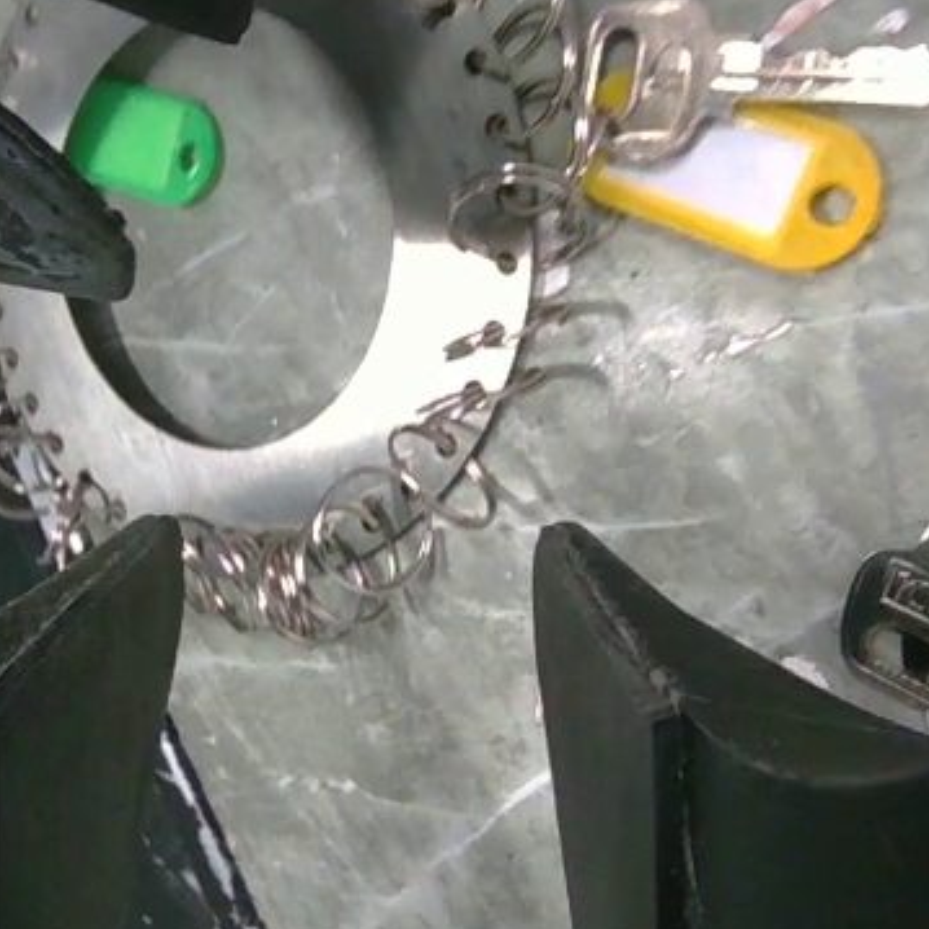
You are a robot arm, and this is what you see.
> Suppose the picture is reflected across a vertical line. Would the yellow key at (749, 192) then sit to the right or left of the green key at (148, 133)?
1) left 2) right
1
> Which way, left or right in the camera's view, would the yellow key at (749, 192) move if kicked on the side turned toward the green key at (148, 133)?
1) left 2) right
2
